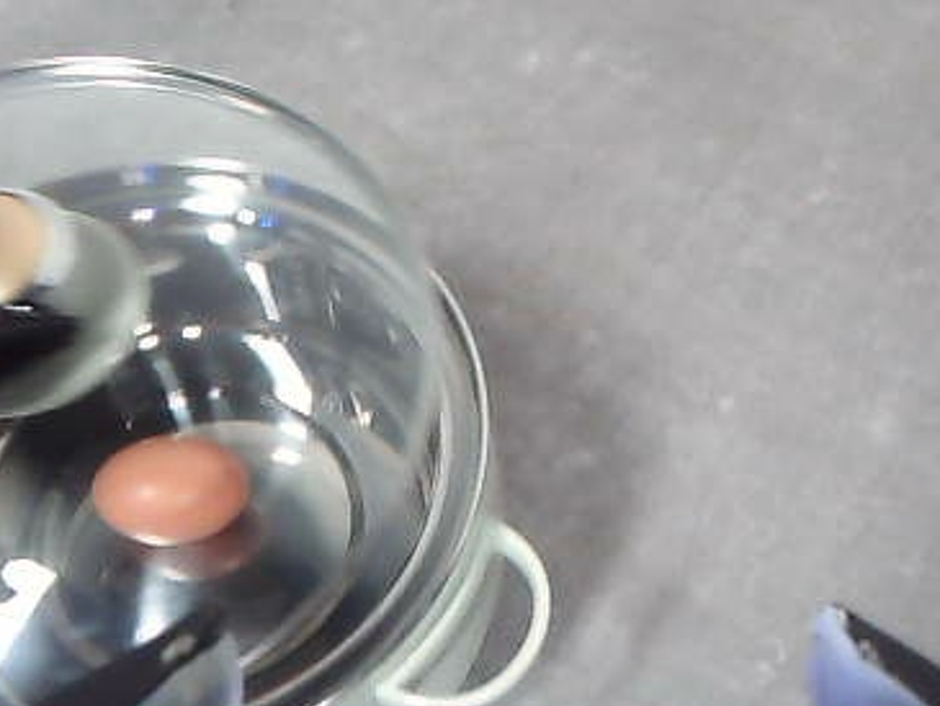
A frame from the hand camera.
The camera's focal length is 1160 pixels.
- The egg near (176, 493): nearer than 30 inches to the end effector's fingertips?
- yes
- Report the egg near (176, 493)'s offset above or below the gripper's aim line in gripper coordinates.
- 4.7 inches down
